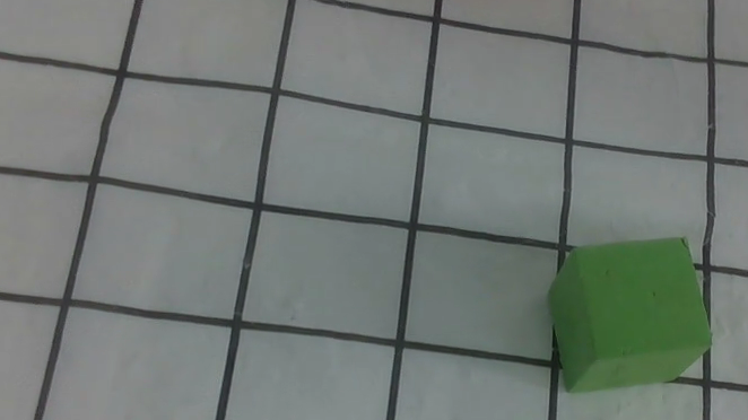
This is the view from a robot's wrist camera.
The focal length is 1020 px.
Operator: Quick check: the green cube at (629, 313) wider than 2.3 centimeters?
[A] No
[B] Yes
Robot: B
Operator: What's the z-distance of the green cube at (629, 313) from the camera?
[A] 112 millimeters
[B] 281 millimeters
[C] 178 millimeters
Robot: B
